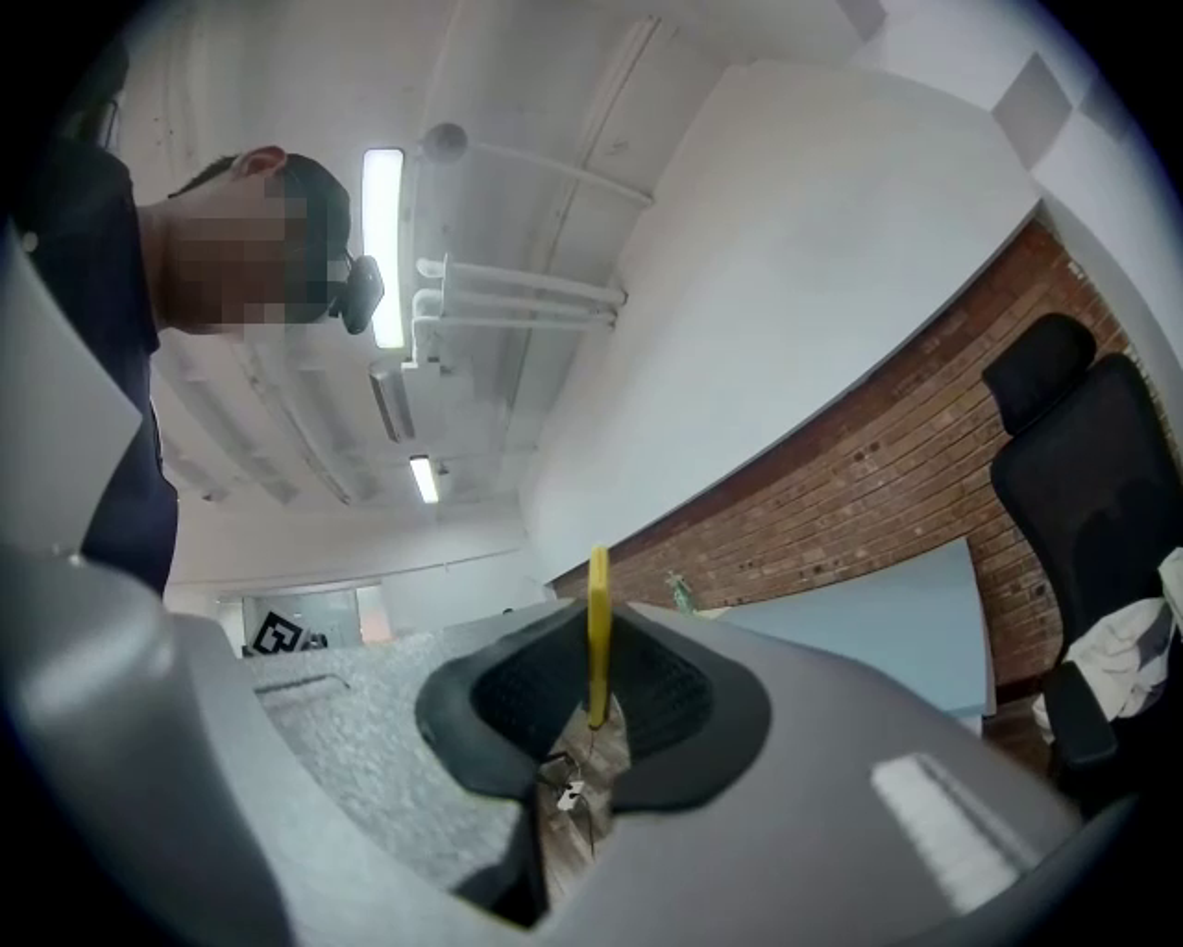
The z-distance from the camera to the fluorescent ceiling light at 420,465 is two hundred sixty-two centimetres.
